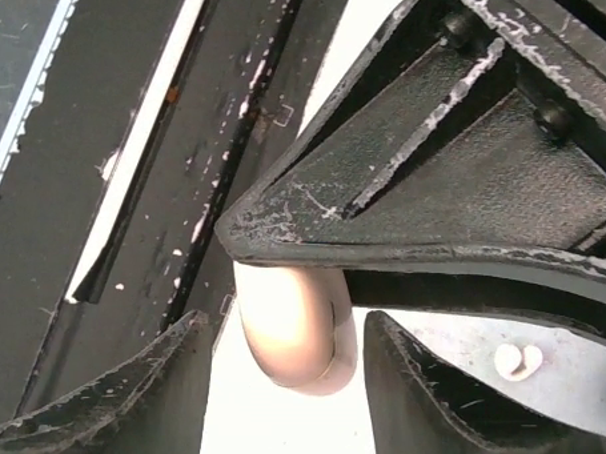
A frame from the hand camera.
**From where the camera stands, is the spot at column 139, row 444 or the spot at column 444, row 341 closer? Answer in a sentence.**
The spot at column 139, row 444 is nearer.

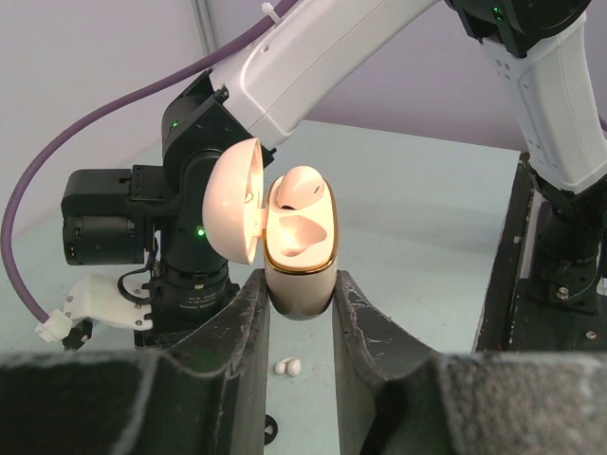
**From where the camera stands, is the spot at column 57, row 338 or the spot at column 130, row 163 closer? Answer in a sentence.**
The spot at column 57, row 338 is nearer.

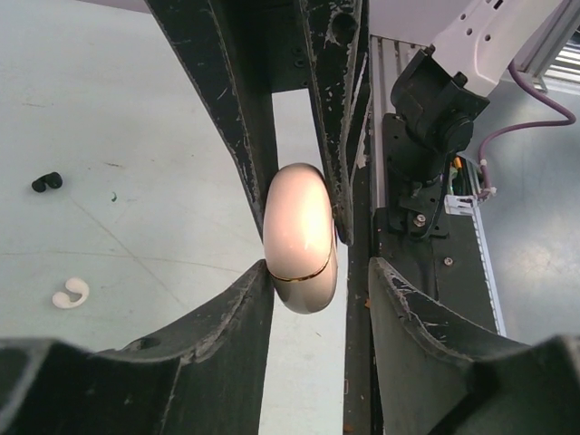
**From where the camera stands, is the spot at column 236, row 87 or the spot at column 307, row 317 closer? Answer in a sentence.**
The spot at column 236, row 87 is nearer.

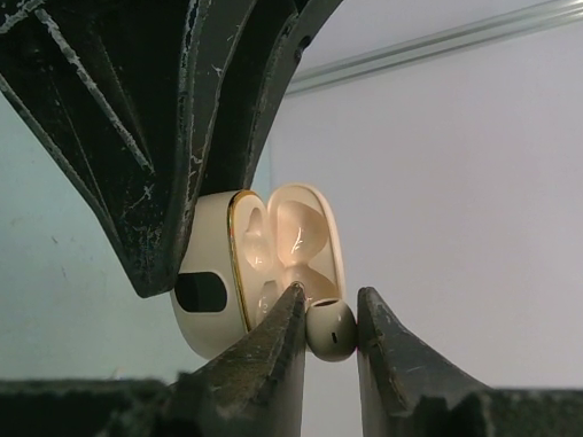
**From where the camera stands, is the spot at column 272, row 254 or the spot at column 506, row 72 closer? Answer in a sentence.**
The spot at column 272, row 254 is nearer.

